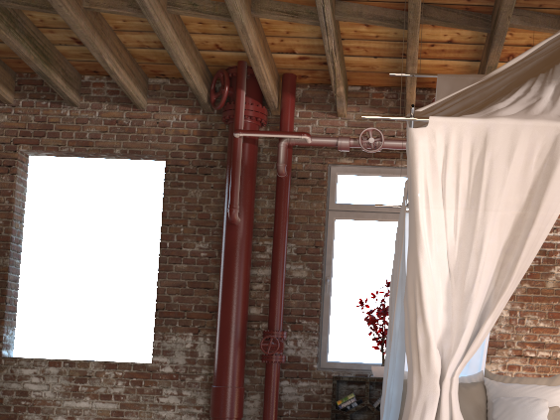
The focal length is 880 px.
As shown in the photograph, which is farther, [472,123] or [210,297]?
[210,297]

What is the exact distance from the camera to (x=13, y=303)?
8.00 metres

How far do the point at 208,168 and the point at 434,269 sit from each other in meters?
4.17

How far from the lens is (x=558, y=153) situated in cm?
393

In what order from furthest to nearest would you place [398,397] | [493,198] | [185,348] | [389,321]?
[185,348], [389,321], [398,397], [493,198]

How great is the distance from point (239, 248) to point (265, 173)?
2.56 feet

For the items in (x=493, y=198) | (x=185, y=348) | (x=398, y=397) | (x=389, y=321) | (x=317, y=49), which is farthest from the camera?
(x=185, y=348)

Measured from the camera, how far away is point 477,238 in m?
3.92

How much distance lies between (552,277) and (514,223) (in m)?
3.55

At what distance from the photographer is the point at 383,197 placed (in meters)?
7.68

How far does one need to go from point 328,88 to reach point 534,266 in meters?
2.38

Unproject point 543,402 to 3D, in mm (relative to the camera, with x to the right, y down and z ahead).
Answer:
(1721, 1252, 5493)

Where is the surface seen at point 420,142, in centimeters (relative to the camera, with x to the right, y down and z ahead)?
(64, -31, 402)

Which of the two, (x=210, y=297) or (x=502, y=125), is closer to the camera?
(x=502, y=125)

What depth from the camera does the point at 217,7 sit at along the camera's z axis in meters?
6.45

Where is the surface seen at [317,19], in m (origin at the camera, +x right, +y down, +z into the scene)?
(0.27, -1.34, 6.38)

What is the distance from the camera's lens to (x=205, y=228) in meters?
7.74

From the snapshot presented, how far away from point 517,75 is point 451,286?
3.86 ft

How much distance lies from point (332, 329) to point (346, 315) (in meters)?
0.17

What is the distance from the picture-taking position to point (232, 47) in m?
7.21

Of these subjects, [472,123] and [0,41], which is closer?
[472,123]

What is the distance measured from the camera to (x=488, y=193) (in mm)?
3943

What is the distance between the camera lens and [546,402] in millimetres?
5501
